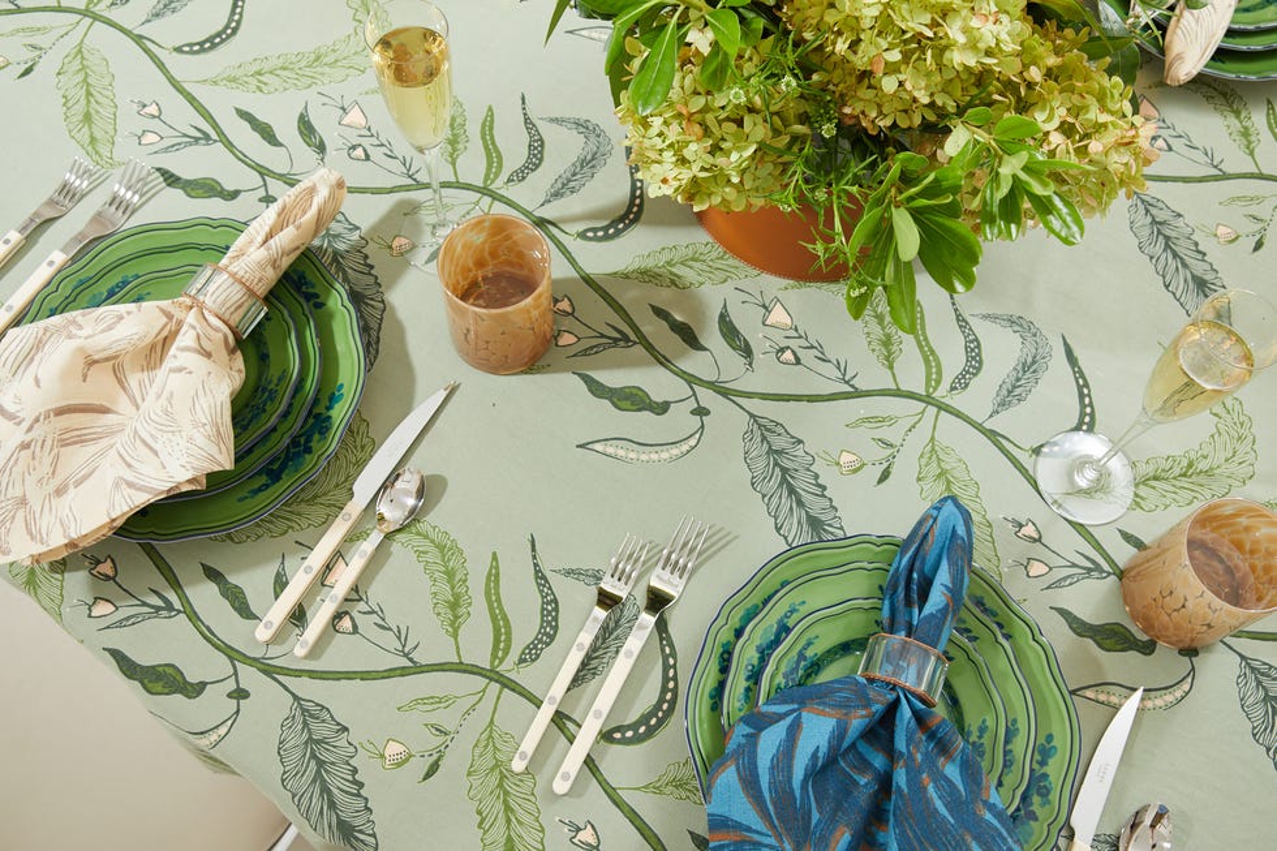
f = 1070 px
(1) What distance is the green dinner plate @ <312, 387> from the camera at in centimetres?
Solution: 80.8 centimetres.
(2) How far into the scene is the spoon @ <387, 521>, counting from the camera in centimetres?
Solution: 78.6 centimetres.
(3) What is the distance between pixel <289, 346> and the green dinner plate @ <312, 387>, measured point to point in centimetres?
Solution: 3.9 centimetres.
